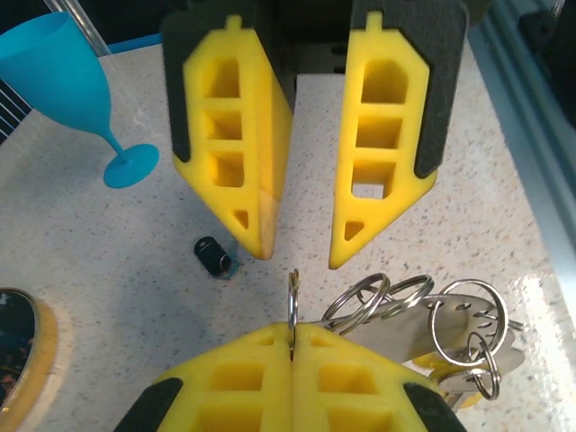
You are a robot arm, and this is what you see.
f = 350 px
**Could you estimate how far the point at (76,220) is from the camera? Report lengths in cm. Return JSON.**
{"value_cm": 39.8}

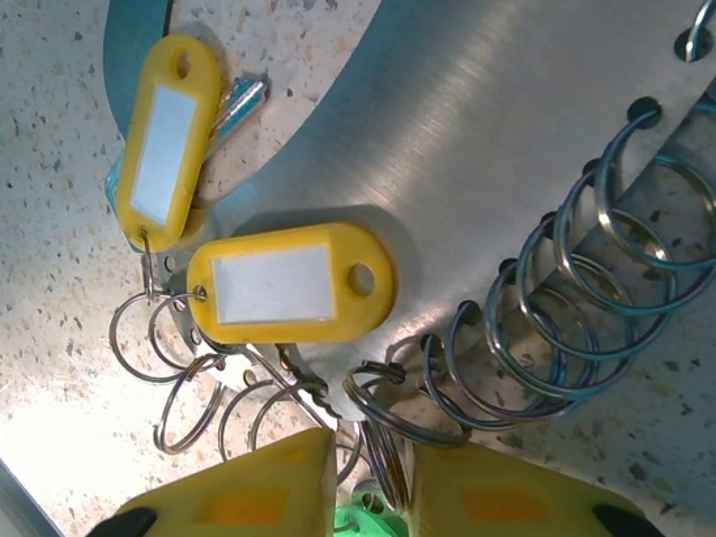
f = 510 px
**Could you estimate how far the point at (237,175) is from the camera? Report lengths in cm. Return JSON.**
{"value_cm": 11.2}

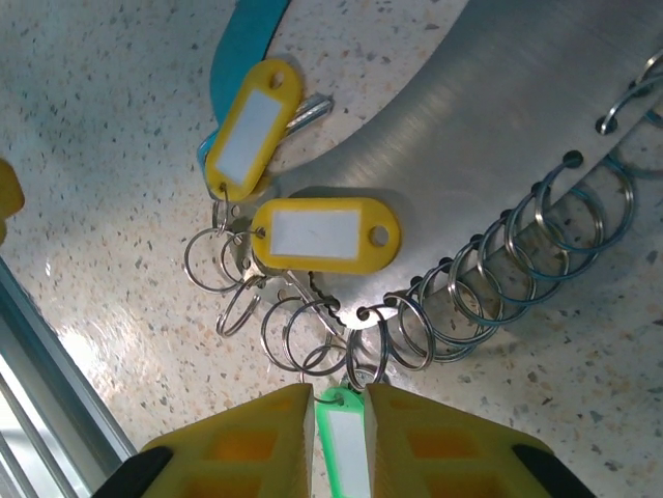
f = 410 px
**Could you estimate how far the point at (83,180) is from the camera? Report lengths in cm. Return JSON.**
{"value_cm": 17.9}

